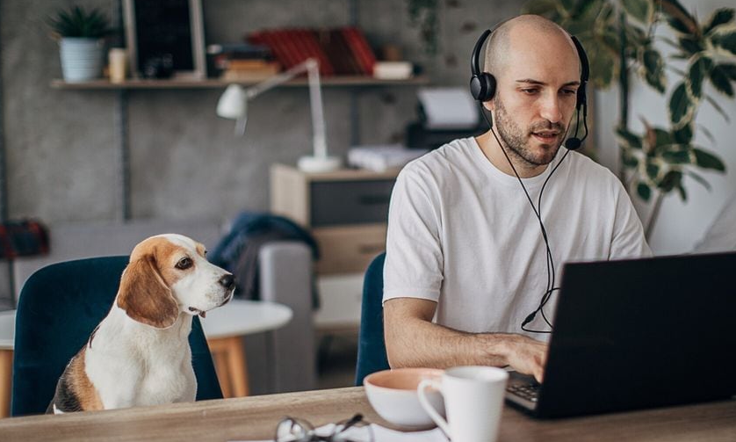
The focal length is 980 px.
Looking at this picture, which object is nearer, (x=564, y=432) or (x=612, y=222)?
(x=564, y=432)

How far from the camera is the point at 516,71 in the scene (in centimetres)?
178

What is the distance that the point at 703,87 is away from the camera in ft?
13.6

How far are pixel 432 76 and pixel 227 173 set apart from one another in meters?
1.12

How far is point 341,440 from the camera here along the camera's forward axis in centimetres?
116

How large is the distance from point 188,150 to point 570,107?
117 inches

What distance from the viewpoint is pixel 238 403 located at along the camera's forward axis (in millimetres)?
1335

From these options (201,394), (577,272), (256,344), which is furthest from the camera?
(256,344)

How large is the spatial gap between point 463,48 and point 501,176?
3092 millimetres

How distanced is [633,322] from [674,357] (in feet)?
0.35

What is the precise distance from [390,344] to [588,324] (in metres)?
0.55

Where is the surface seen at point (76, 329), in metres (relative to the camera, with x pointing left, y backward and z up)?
(0.50, -1.66, -0.18)

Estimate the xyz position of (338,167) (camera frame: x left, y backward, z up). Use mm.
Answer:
(131, -4370, 239)

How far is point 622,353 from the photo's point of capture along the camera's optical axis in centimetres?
121

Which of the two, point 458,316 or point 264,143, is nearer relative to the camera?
point 458,316

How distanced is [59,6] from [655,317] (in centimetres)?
368

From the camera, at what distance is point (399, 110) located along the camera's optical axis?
4814 millimetres

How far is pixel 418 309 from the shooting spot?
5.54 feet

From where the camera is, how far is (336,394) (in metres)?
1.37

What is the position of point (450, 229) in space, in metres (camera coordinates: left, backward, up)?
(-0.15, -1.81, -0.02)

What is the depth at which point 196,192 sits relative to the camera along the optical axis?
4.55m

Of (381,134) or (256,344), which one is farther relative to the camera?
(381,134)

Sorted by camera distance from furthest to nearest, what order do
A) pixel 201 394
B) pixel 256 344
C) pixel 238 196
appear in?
pixel 238 196 > pixel 256 344 > pixel 201 394
